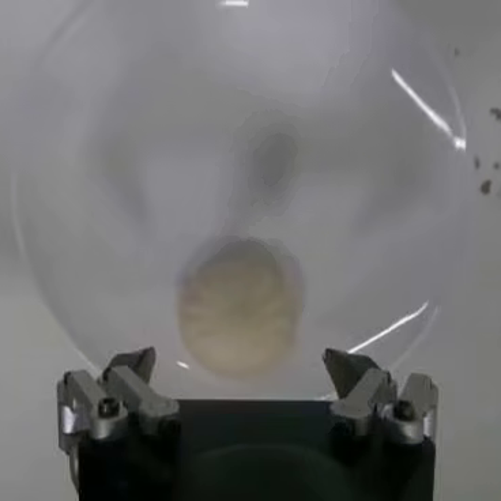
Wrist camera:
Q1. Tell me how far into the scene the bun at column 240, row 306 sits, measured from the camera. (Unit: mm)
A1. 318 millimeters.

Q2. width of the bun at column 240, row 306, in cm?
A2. 8.6 centimeters.

